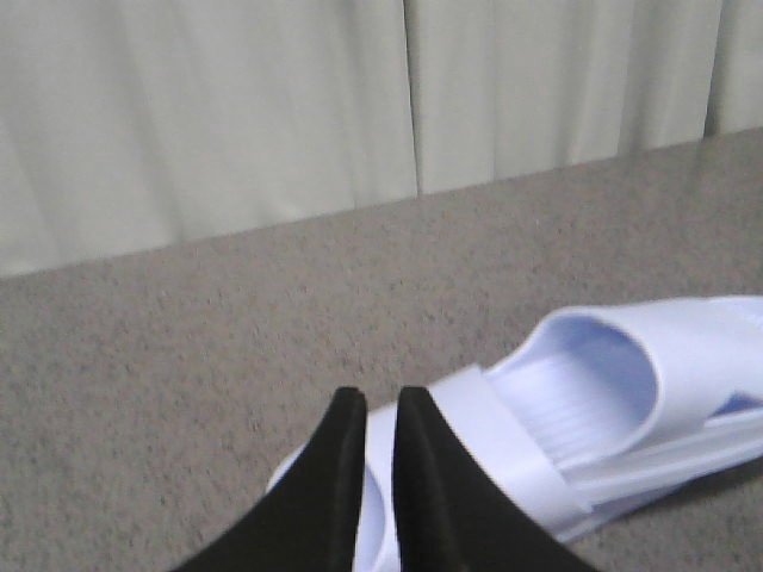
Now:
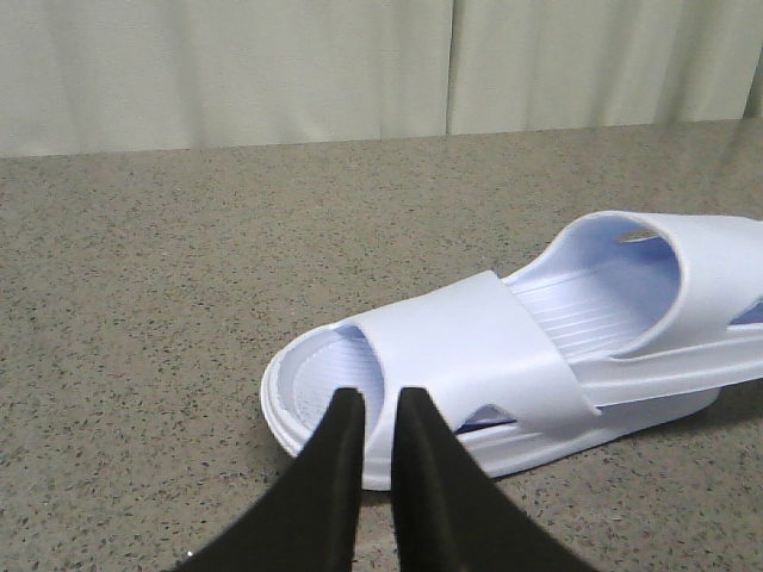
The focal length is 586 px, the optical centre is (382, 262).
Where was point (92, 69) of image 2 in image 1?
[66, 185]
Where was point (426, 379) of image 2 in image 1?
hidden
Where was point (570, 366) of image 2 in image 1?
[560, 471]
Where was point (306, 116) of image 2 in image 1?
[281, 197]
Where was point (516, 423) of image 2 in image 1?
hidden
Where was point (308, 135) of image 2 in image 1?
[284, 215]
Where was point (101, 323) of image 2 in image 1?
[101, 456]
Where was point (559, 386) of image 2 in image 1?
[548, 492]
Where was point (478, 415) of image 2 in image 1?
hidden
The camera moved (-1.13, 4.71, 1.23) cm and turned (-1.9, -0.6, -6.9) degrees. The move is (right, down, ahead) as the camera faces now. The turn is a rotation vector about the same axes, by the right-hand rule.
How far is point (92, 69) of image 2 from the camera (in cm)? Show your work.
In image 1: (66, 185)
Lens distortion: small
Corrected for the turn = (66, 185) rotated by (1.9, 0.6, 6.9) degrees = (85, 129)
Shift in y = 129 - 69 = 60 px
Pixels from centre = 129 - 262 = -133 px
Depth = (focal length * move down - pixels from centre * move ahead) / shift = (586 * 4.71 - (-133) * 1.23) / 60 = (2760.06 - (-163.59)) / 60 = 2923.65 / 60 = 48.7 cm
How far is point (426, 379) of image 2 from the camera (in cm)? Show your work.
In image 1: hidden, so can't triangulate
Depth: about 24.7 cm
